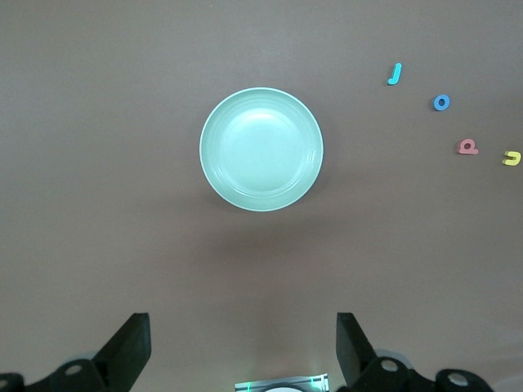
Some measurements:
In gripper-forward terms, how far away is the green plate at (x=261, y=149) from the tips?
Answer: Approx. 37 centimeters.
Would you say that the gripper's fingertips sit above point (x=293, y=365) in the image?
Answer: Yes.
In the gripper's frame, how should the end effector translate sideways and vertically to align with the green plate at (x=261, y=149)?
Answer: Right: 1 centimeter, up: 11 centimeters.
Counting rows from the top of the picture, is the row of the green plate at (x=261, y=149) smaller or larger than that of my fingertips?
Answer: The row number is smaller for the green plate at (x=261, y=149).
